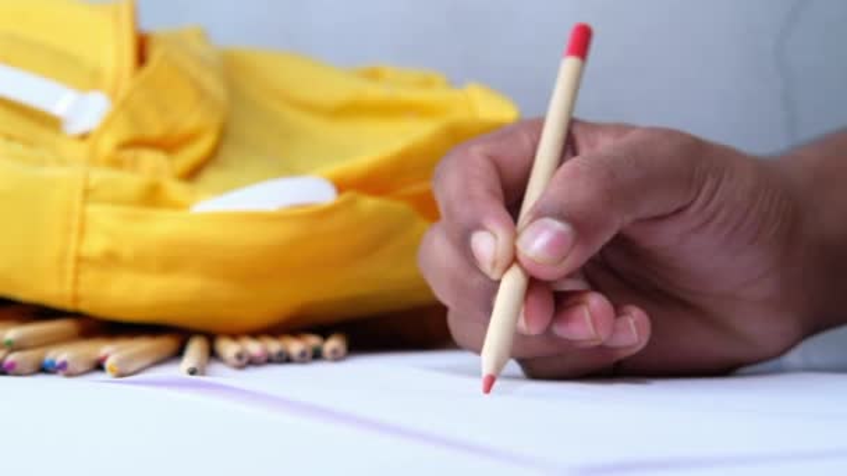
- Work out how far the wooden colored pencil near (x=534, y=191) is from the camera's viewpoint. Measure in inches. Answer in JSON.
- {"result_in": 14.8}
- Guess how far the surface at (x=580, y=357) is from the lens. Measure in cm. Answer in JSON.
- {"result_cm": 39.9}
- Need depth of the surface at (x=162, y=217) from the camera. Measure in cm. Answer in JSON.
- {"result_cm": 42.0}
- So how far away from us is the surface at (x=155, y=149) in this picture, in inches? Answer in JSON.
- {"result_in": 18.7}
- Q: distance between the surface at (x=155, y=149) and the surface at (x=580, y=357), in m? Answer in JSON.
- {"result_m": 0.162}
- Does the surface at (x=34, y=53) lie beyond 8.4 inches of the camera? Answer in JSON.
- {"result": true}
